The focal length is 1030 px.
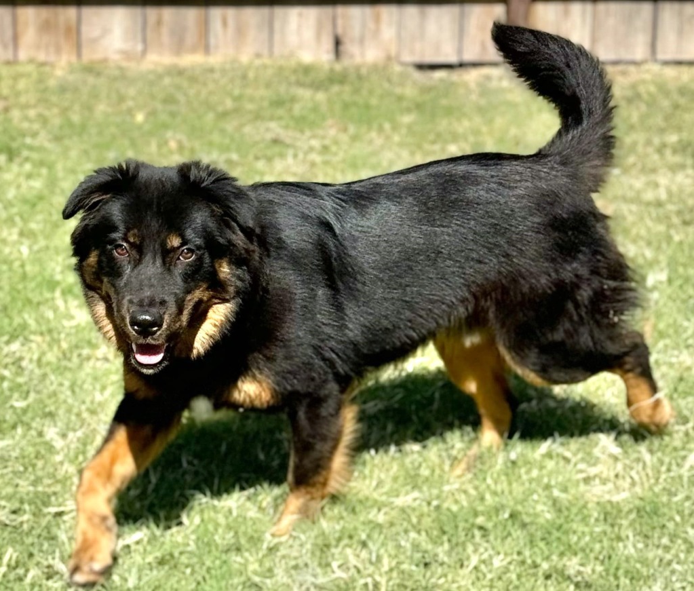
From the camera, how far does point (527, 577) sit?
13.4 feet

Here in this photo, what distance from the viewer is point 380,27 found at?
447 inches

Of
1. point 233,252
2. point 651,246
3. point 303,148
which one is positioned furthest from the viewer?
point 303,148

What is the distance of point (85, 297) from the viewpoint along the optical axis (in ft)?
14.0

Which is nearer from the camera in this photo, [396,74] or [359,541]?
[359,541]

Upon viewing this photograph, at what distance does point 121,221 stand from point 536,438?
8.12 ft

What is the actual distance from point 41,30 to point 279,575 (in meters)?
8.46

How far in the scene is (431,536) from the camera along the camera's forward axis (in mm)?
4383

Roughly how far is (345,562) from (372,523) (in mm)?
330

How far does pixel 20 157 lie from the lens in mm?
8702

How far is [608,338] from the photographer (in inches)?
195

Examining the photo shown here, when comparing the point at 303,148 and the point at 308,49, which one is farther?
the point at 308,49

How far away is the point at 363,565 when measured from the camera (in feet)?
13.7

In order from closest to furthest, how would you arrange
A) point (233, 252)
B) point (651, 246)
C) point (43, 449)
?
point (233, 252)
point (43, 449)
point (651, 246)

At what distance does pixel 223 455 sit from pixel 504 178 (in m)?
1.92

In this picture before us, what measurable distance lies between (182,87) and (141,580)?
7.36 metres

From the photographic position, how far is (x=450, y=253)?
15.1 ft

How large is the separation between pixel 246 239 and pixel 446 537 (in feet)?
4.96

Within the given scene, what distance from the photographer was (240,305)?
417cm

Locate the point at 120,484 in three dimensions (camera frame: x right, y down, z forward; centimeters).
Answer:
(-96, 80, 437)

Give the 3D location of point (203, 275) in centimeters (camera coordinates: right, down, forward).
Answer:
(-56, -8, 402)

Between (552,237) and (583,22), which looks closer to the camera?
(552,237)

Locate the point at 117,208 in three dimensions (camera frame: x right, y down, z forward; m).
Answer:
(-0.89, -0.34, 4.01)
